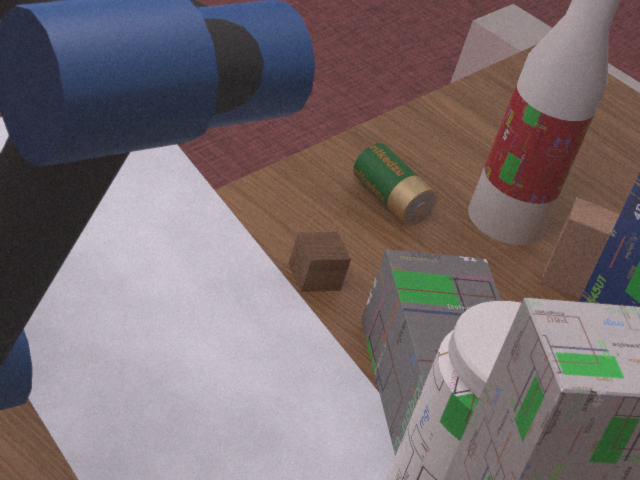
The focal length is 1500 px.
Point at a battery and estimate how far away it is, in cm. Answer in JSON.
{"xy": [395, 184], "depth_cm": 110.2}
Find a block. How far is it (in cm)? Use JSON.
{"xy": [319, 261], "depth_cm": 100.8}
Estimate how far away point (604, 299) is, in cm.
95.6
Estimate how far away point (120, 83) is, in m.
0.478
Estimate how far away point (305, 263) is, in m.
1.014
